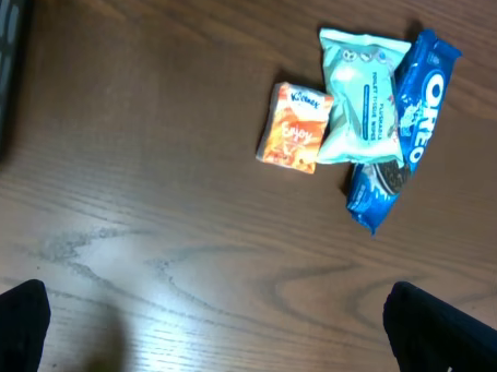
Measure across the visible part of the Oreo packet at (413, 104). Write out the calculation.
Physical size ≈ 18.7 cm
Edges: (361, 223), (442, 40)
Size in the image = sqrt((442 - 361)^2 + (223 - 40)^2) = 200 px
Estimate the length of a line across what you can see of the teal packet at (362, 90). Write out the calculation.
Physical size ≈ 11.8 cm
Edges: (359, 163), (365, 34)
Size in the image = sqrt((365 - 359)^2 + (163 - 34)^2) = 129 px
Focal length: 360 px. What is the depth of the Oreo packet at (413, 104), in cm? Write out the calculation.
Depth = focal length * physical size / size in the image = 360 * 18.7 / 200 = 33.7 cm
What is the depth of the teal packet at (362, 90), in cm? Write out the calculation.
Depth = focal length * physical size / size in the image = 360 * 11.8 / 129 = 32.9 cm
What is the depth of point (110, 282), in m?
0.34
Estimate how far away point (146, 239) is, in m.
0.34
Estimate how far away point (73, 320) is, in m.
0.33
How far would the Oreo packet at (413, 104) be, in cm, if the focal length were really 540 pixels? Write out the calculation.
Depth = focal length * physical size / size in the image = 540 * 18.7 / 200 = 50.5 cm
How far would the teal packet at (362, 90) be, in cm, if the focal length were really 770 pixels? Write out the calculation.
Depth = focal length * physical size / size in the image = 770 * 11.8 / 129 = 70.4 cm
